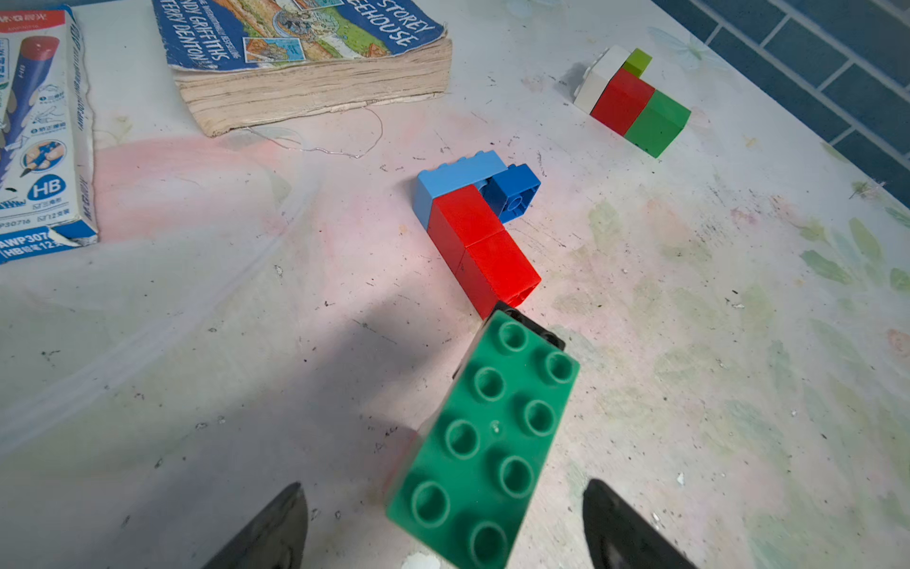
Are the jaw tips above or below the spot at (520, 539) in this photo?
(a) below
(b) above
(b) above

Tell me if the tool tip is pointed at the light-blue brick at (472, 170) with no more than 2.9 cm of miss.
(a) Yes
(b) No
(b) No

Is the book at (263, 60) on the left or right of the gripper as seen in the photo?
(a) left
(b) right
(a) left

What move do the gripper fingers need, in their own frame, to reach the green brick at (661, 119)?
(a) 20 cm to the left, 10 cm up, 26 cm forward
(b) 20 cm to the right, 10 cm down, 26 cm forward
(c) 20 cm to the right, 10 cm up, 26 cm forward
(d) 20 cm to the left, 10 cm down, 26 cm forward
(c) 20 cm to the right, 10 cm up, 26 cm forward

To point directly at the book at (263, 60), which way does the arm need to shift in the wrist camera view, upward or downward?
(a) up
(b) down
(a) up

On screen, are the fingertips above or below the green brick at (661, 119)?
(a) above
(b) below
(b) below

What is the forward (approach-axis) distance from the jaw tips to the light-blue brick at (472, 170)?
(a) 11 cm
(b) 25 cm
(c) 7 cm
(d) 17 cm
(d) 17 cm

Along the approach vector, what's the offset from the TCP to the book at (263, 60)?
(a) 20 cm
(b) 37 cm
(a) 20 cm

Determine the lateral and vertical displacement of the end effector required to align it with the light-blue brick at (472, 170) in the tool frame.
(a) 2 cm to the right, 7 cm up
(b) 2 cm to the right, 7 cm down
(a) 2 cm to the right, 7 cm up

